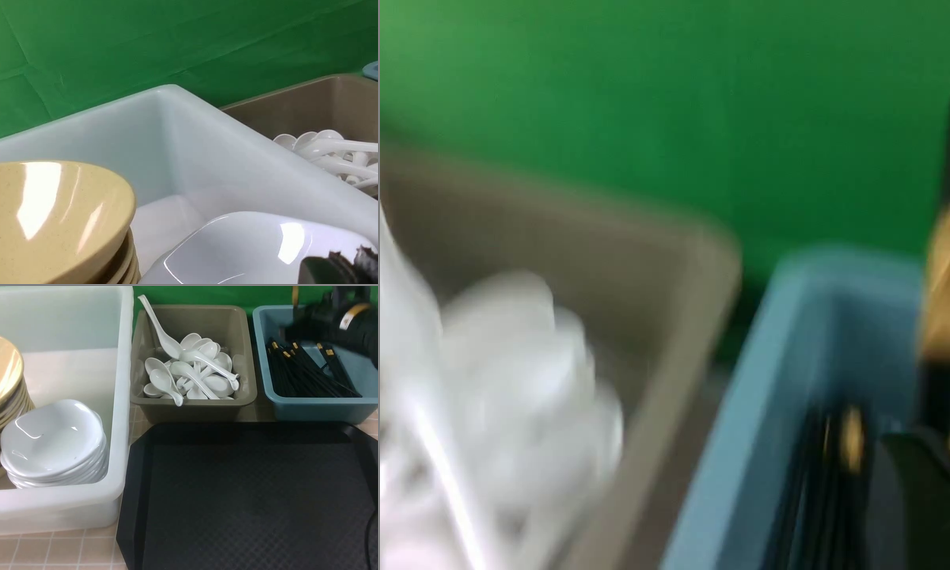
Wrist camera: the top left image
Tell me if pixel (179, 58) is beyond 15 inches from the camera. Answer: Yes.
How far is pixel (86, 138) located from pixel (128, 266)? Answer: That's roughly 12.9 inches.
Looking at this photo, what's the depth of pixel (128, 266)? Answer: About 12.4 inches.
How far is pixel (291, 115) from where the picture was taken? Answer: Somewhere near 28.7 inches.
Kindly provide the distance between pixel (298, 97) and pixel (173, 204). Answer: Estimated: 9.0 inches.
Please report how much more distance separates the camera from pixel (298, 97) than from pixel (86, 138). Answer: Approximately 4.0 inches.
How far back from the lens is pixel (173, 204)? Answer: I'd say 26.4 inches.
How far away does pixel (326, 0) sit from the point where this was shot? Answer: It's about 28.6 inches away.
